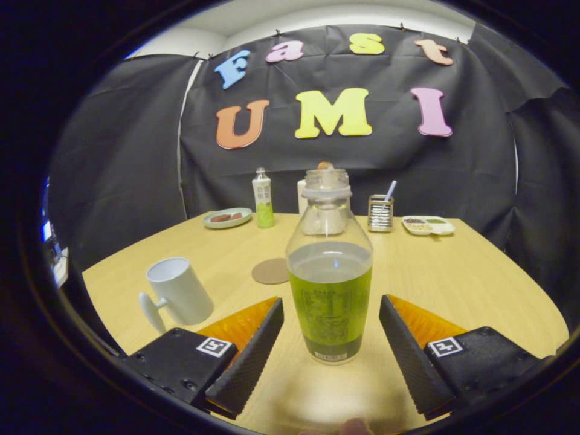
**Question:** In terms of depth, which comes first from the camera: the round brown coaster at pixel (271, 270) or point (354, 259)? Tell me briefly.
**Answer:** point (354, 259)

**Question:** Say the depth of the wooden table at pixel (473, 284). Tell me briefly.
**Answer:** That's 0.194 m.

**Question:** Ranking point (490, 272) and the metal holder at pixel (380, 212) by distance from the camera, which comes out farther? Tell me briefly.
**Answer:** That would be the metal holder at pixel (380, 212).

